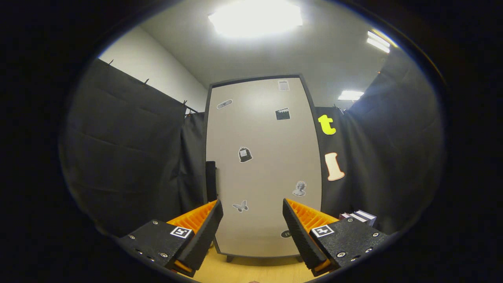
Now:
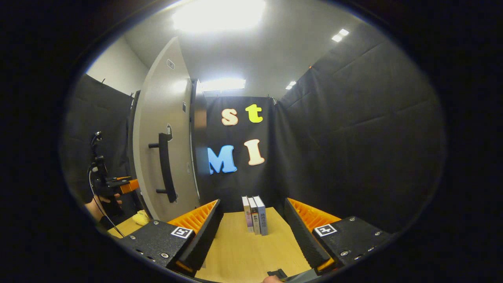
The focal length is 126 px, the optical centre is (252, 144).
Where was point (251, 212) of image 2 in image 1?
hidden
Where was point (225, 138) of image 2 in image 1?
hidden
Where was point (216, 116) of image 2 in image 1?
hidden
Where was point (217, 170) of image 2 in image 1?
hidden
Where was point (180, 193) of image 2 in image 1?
hidden
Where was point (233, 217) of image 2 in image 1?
hidden
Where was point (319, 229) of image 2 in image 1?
on the gripper
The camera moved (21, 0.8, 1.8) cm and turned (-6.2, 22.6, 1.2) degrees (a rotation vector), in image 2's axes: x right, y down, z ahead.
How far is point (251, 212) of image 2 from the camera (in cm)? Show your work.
Match in image 1: hidden, so can't triangulate
Depth ≈ 53.2 cm
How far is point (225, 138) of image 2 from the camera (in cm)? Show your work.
Match in image 1: hidden, so can't triangulate
Depth ≈ 124.6 cm
